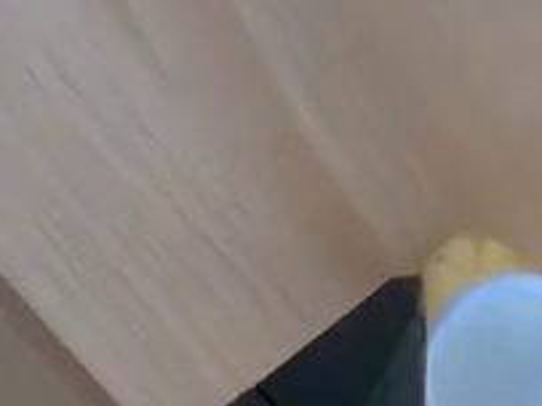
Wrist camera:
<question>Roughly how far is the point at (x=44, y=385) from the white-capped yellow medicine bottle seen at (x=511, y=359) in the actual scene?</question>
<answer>around 261 millimetres</answer>
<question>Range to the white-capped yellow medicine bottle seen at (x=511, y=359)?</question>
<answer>around 114 millimetres</answer>
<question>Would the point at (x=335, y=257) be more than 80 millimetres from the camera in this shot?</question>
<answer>yes</answer>
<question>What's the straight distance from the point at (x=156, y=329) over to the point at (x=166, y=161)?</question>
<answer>around 34 millimetres</answer>
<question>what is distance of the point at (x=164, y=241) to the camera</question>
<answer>around 182 millimetres</answer>
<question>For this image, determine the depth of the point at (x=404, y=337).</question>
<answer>around 86 millimetres</answer>
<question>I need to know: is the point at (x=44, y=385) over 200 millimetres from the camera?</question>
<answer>yes</answer>
